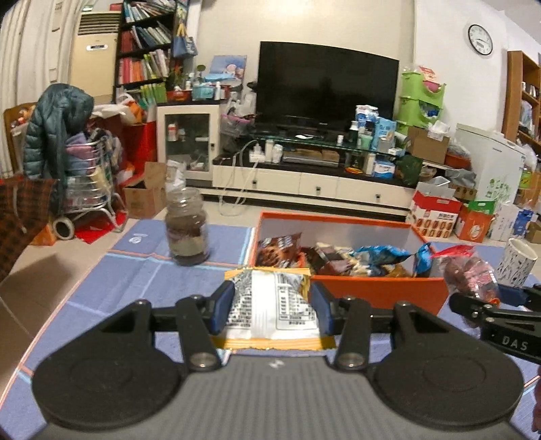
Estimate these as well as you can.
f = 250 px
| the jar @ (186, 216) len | 14.0 centimetres |
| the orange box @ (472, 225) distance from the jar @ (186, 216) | 185.3 centimetres |
